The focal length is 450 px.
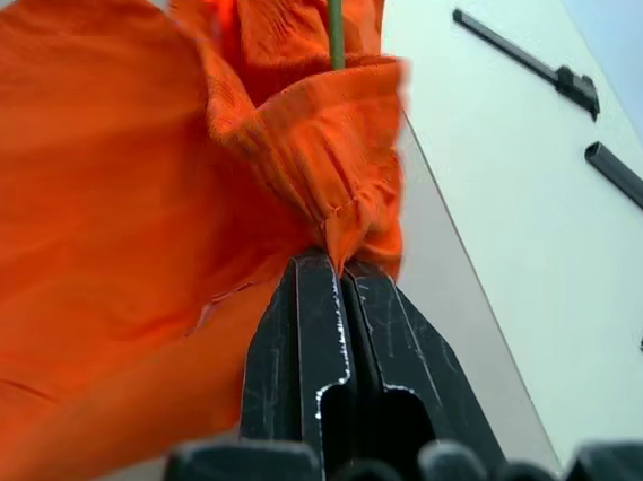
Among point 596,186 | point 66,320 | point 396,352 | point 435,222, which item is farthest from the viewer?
point 596,186

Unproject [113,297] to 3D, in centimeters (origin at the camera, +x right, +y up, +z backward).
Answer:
(-9.3, -2.5, -19.4)

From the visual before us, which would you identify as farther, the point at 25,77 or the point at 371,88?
the point at 25,77

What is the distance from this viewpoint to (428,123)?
390mm

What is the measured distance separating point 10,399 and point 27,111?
0.137m

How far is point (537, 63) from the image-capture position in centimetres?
51.1

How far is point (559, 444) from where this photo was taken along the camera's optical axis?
0.337 m

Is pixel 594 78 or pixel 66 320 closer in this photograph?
pixel 66 320

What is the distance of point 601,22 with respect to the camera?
56.8cm

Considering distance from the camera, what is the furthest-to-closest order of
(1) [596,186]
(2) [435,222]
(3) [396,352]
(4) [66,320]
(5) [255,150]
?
(1) [596,186]
(2) [435,222]
(4) [66,320]
(5) [255,150]
(3) [396,352]

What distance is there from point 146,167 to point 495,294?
0.276m

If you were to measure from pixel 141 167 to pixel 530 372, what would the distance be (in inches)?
12.36

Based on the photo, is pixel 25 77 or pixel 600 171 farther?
pixel 600 171

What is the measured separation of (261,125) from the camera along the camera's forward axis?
9.3 centimetres

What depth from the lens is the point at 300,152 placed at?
0.090 metres

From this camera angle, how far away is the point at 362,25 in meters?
0.141

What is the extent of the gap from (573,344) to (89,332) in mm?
374

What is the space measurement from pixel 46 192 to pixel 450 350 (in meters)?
0.199

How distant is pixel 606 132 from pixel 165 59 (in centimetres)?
54.7

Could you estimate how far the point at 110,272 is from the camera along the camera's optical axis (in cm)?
19.8

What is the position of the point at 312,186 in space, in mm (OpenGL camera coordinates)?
(-2, 11, -88)

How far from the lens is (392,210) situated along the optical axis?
96mm

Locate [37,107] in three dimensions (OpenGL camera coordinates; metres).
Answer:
(-0.141, 0.066, -0.212)
